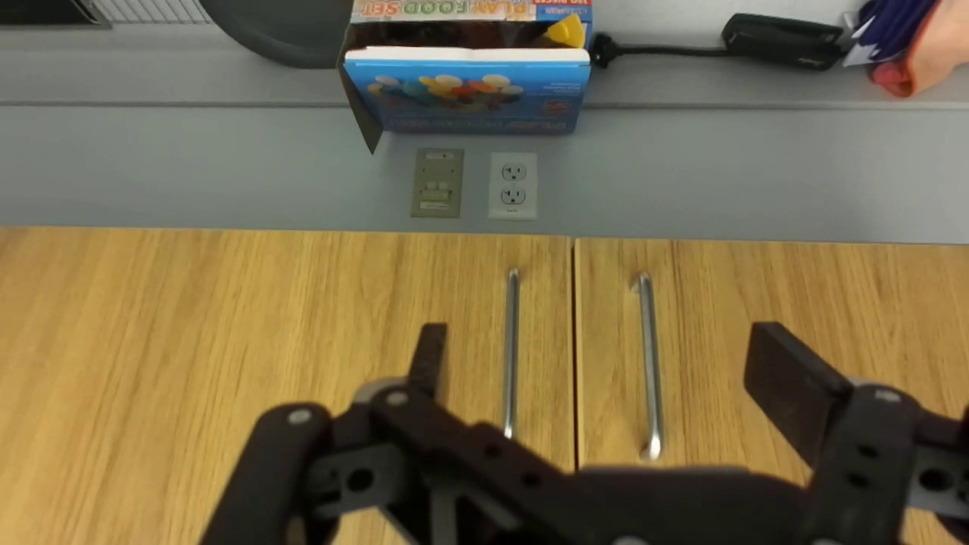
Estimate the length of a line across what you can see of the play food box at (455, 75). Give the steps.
Physical size ≈ 29.4 cm
Edge pixels: (341, 75), (588, 75)
Apparent size = 588 − 341 = 247 px
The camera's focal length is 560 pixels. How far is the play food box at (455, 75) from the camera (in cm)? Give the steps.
Distance from the camera = focal length × physical size ÷ apparent size = 560 × 29.4 ÷ 247 = 66.7 cm
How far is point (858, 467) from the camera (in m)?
0.09
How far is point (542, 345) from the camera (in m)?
0.34
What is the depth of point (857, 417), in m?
0.10
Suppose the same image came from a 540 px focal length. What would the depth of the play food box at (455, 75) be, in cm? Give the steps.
Distance from the camera = focal length × physical size ÷ apparent size = 540 × 29.4 ÷ 247 = 64.3 cm
